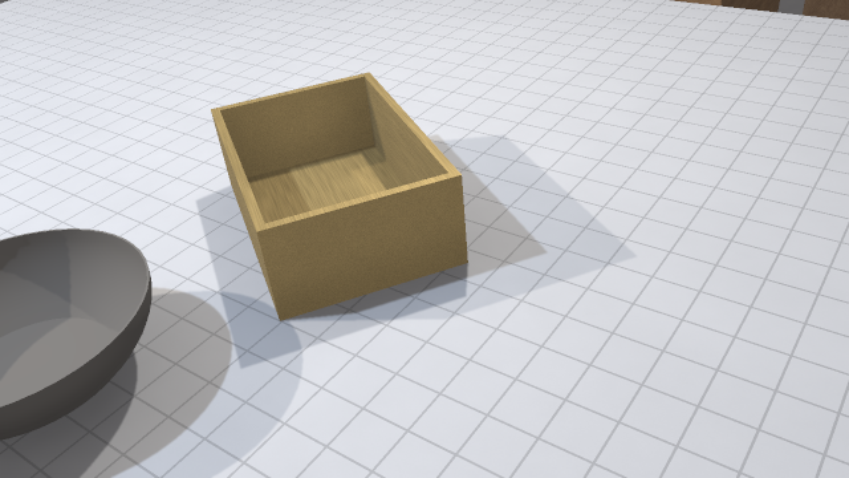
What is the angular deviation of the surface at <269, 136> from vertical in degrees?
0

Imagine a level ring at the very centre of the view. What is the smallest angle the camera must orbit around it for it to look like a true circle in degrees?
55

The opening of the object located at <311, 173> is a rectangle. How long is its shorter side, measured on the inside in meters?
0.099

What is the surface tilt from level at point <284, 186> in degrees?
0

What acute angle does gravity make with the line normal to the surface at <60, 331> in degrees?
0

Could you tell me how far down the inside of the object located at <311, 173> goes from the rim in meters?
0.053

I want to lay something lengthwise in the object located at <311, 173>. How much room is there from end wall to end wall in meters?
0.149

